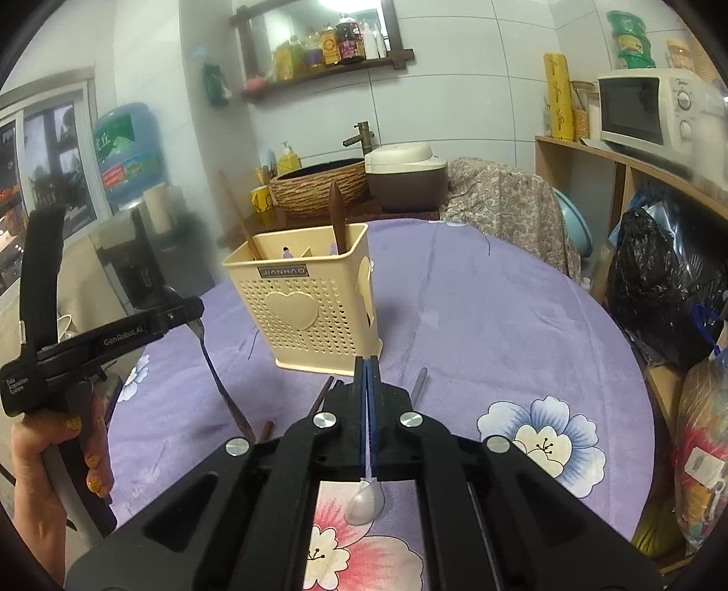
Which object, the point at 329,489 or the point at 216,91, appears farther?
the point at 216,91

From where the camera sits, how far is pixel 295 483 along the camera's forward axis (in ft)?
0.179

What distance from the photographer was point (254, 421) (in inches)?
10.68

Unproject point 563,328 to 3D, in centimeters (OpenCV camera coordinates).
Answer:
(26.0, 4.5, 29.5)

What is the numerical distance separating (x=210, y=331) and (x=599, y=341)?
0.591 metres

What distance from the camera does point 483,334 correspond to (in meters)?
0.324

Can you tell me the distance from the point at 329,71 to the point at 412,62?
1.126ft

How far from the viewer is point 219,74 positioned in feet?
2.486

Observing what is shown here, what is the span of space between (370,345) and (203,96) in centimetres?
113.8

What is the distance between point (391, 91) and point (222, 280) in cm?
110.0

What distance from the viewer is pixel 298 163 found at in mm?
1157

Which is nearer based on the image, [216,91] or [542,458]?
[542,458]

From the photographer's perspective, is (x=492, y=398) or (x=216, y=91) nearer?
(x=492, y=398)

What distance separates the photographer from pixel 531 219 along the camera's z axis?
692 millimetres

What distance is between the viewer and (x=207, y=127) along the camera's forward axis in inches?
32.12

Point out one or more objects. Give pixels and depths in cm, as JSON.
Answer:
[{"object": "holder", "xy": [305, 305], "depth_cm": 26.1}, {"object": "grey utensil handle", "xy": [419, 382], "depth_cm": 28.6}, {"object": "thin translucent plastic spoon", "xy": [365, 503], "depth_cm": 18.6}, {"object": "rice cooker", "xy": [405, 175], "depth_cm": 68.4}]

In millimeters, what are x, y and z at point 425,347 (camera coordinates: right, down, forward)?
(73, 64, 328)

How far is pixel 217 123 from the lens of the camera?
86.5 cm
